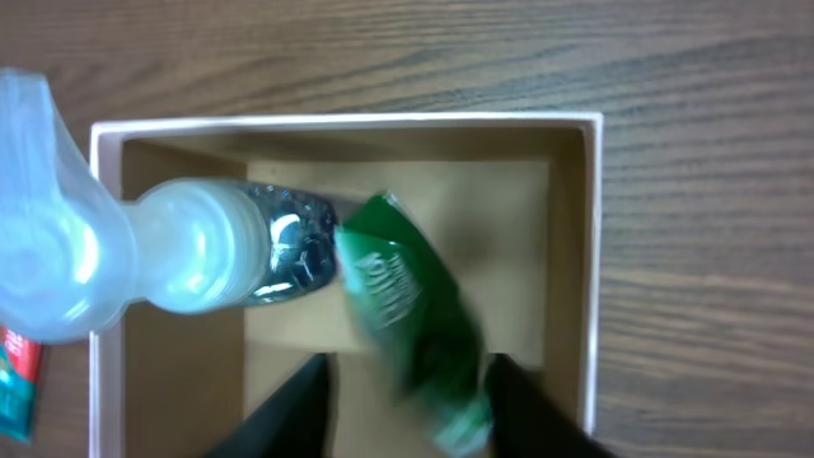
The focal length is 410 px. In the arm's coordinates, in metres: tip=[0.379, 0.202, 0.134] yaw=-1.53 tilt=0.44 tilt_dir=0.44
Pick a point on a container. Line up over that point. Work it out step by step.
Container: at (490, 173)
Where the gripper would land: (449, 282)
Gap right in the picture ≈ 0.023 m
Gap up in the picture ≈ 0.061 m
Picture right, in the arm's axes = (cos(yaw), sin(yaw)) = (cos(-1.53), sin(-1.53)) = (0.041, -0.999)
Picture up, in the arm's axes = (-sin(yaw), cos(yaw)) = (0.999, 0.041)
Move = gap right × picture right + gap up × picture up = 0.023 × (0.041, -0.999) + 0.061 × (0.999, 0.041) = (0.062, -0.020) m
Goal = tip + move = (0.379, 0.202) + (0.062, -0.020) = (0.441, 0.182) m
Length of the move = √(0.062² + (-0.020)²) = 0.065 m
Lined up before the move (within 0.02 m)? 0.065 ≥ 0.02, so no
